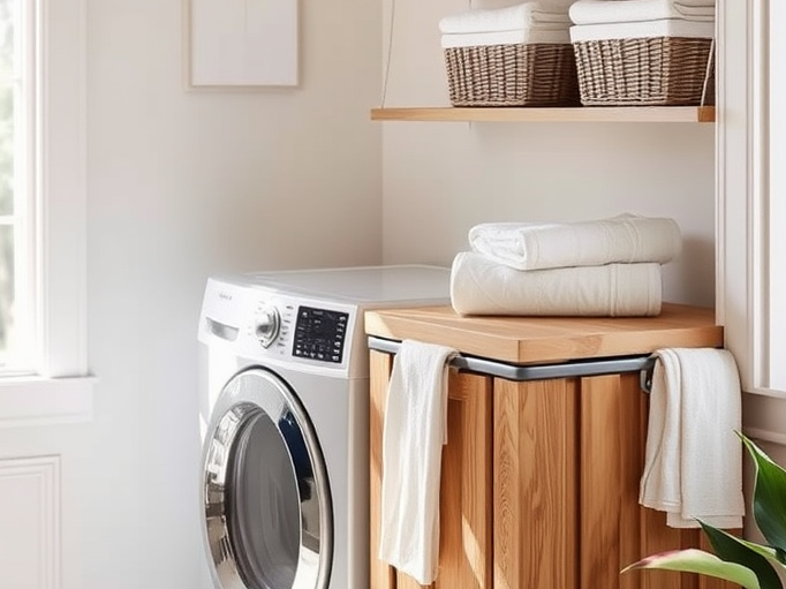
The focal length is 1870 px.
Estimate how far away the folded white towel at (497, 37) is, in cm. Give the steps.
Opposite edges: (441, 38), (569, 34)
Real size ~ 24.0 cm
Apparent size = sqrt((569 - 441)**2 + (38 - 34)**2) = 128 px
Distance from the camera = focal length * real size / apparent size = 1870 * 24.0 / 128 = 350.6 cm
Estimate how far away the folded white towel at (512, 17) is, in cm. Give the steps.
Opposite edges: (441, 20), (568, 15)
Real size ~ 23.6 cm
Apparent size = sqrt((568 - 441)**2 + (20 - 15)**2) = 127 px
Distance from the camera = focal length * real size / apparent size = 1870 * 23.6 / 127 = 347.5 cm
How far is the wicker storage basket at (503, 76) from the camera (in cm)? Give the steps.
Opposite edges: (446, 79), (576, 74)
Real size ~ 24.5 cm
Apparent size = sqrt((576 - 446)**2 + (79 - 74)**2) = 130 px
Distance from the camera = focal length * real size / apparent size = 1870 * 24.5 / 130 = 352.4 cm
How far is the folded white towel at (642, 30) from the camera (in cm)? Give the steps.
Opposite edges: (570, 32), (714, 28)
Real size ~ 24.3 cm
Apparent size = sqrt((714 - 570)**2 + (32 - 28)**2) = 144 px
Distance from the camera = focal length * real size / apparent size = 1870 * 24.3 / 144 = 315.6 cm
